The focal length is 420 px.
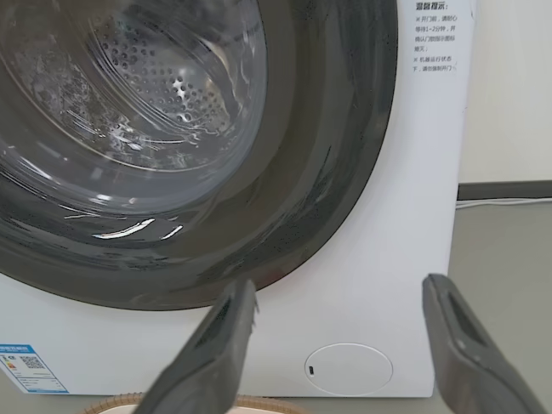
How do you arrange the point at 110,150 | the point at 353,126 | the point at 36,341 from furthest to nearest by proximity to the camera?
the point at 36,341 → the point at 110,150 → the point at 353,126

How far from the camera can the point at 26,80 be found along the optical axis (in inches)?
15.78

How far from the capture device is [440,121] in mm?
308

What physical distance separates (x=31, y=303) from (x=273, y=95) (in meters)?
0.38

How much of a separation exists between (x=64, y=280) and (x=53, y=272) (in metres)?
0.01

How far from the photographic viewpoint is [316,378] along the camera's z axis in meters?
0.50

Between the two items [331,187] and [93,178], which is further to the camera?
[93,178]

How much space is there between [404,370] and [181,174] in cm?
33.3

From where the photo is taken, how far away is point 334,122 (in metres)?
0.31

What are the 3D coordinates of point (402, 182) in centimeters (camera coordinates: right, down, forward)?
(10.7, -2.1, 34.0)

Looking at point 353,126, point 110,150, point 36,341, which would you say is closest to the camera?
point 353,126

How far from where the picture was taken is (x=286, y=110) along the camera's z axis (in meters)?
0.32

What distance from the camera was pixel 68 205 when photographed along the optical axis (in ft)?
1.40

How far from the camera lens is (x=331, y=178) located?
0.33 metres

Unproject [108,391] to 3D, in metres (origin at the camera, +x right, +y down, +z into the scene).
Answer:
(-0.223, 0.249, 0.581)

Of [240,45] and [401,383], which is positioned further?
[401,383]

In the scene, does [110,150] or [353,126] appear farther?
[110,150]

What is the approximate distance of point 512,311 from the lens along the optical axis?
0.59 meters

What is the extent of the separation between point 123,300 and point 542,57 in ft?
2.25

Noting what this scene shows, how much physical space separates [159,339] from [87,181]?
199 mm

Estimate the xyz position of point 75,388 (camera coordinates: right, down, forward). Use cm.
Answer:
(-27.0, 24.6, 58.9)

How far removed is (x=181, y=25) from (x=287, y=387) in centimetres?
42.0

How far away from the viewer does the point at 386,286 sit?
40.5cm
